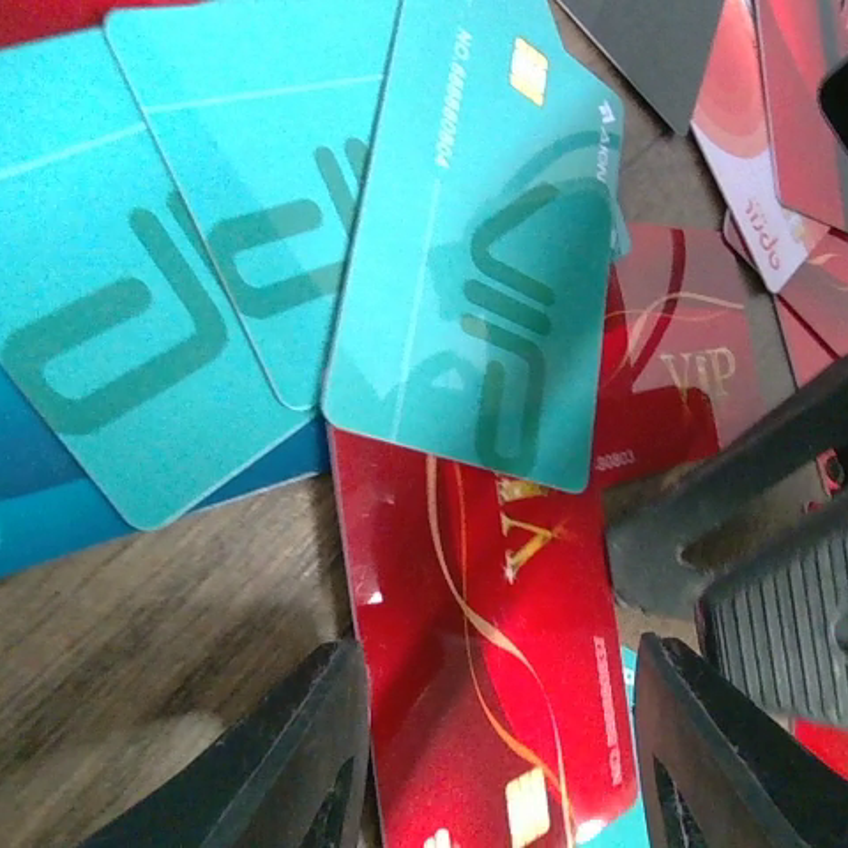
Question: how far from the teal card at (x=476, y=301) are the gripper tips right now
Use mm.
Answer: Something like 60 millimeters.

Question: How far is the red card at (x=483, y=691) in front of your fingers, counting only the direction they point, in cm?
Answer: Around 1.1 centimeters to go.

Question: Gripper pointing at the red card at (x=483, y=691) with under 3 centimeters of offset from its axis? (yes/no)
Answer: Yes

